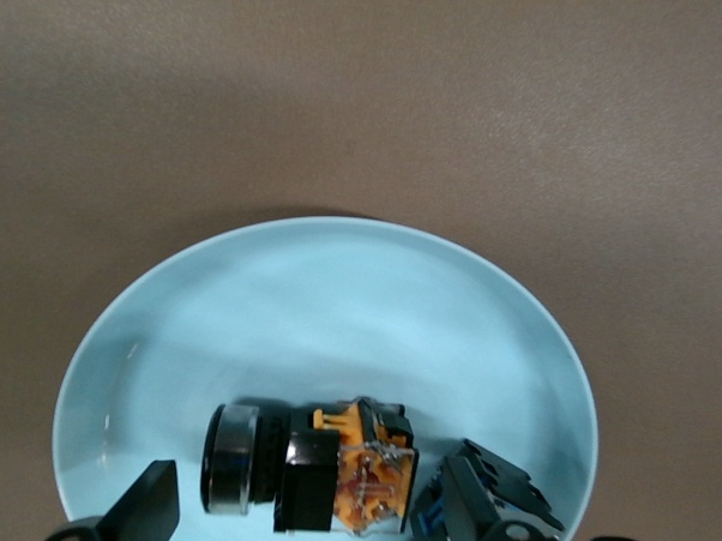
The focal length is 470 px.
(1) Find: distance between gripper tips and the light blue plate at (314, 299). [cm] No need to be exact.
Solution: 6 cm
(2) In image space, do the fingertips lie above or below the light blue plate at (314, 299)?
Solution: below
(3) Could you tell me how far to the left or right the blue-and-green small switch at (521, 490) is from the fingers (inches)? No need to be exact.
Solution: right by 3 in
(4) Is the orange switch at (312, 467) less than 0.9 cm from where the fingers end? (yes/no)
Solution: no
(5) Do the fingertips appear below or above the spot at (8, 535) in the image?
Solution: above
